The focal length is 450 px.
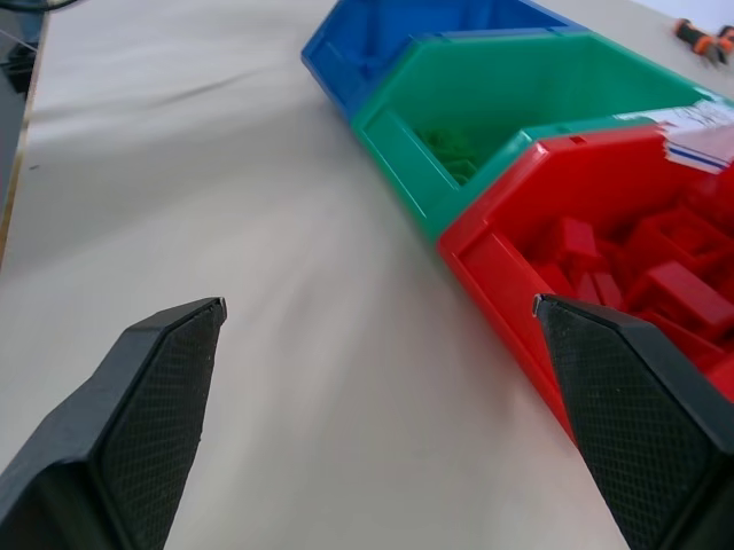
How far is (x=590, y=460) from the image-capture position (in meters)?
0.080

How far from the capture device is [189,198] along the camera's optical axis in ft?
0.918

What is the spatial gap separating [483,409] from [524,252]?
3.23 inches

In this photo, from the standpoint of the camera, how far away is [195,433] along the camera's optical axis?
3.23 inches

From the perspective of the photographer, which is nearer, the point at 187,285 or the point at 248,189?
the point at 187,285

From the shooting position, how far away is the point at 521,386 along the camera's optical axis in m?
0.202

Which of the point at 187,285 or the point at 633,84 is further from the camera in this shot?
the point at 633,84

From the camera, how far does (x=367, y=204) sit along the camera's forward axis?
0.946ft

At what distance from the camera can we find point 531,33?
299 mm

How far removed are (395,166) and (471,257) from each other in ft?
0.268

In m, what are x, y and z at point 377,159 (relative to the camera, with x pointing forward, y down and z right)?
(0.277, -0.070, 0.011)

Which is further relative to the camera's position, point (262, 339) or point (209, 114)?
point (209, 114)

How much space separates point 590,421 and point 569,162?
0.155 meters

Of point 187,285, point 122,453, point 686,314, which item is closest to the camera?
point 122,453

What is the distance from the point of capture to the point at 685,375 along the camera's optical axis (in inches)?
2.56

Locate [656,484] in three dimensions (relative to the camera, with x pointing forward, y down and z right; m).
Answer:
(0.064, 0.030, 0.042)

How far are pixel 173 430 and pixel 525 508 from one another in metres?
0.143

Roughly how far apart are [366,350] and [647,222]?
15.5 centimetres

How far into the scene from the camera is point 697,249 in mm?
218

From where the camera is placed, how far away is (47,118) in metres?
0.327

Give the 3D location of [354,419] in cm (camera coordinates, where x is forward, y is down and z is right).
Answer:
(18.8, 6.0, -0.2)

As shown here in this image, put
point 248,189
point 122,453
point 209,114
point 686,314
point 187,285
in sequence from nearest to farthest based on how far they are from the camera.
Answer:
point 122,453 → point 686,314 → point 187,285 → point 248,189 → point 209,114

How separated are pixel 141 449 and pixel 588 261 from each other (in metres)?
0.199
